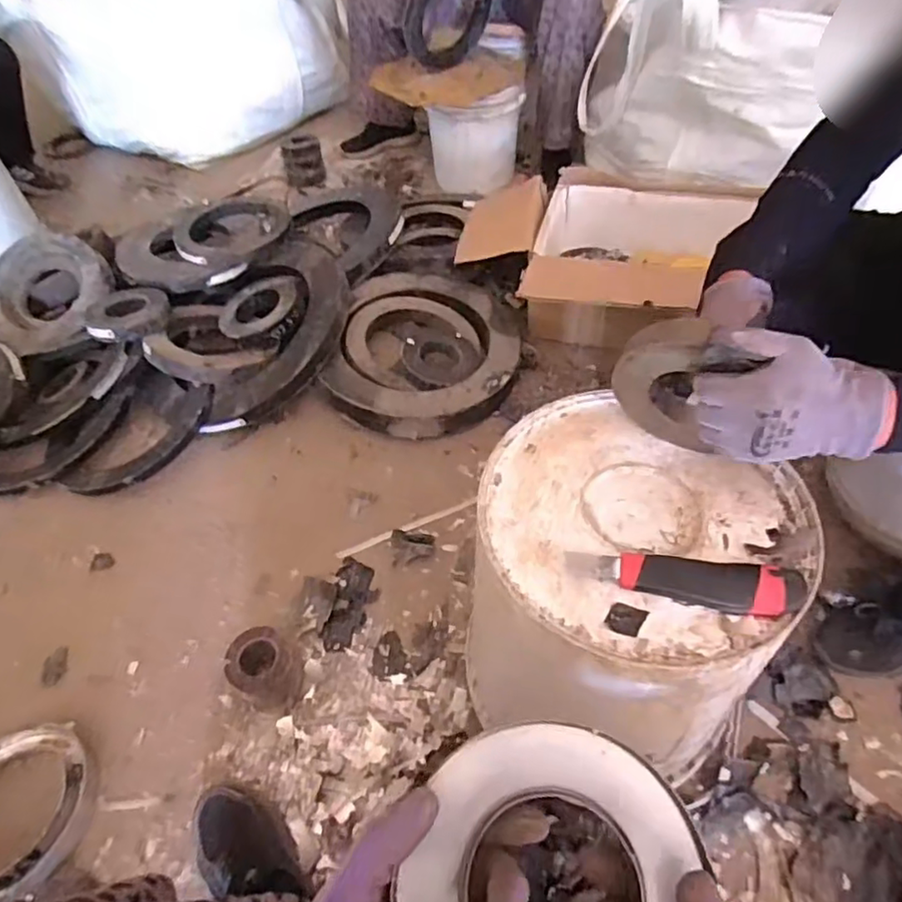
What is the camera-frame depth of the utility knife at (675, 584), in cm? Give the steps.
Opposite edges: (569, 572), (808, 594)
Real size across the view ≈ 19.3 cm
Size in pixels = √((808 - 569)² + (594 - 572)²) = 240 px
Focal length ≈ 620 px
Distance from the camera = focal length × real size / size in pixels = 620 × 19.3 / 240 = 49.9 cm
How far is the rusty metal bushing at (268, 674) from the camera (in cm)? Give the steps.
Opposite edges: (265, 625), (264, 710)
Real size across the view ≈ 11.4 cm
Size in pixels = √((265 - 264)² + (710 - 625)²) = 85 px
Distance from the camera = focal length × real size / size in pixels = 620 × 11.4 / 85 = 83.2 cm
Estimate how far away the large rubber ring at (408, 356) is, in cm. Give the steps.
Opposite edges: (320, 373), (518, 371)
Real size across the view ≈ 37.9 cm
Size in pixels = √((518 - 320)² + (373 - 371)²) = 198 px
Distance from the camera = focal length × real size / size in pixels = 620 × 37.9 / 198 = 118.7 cm
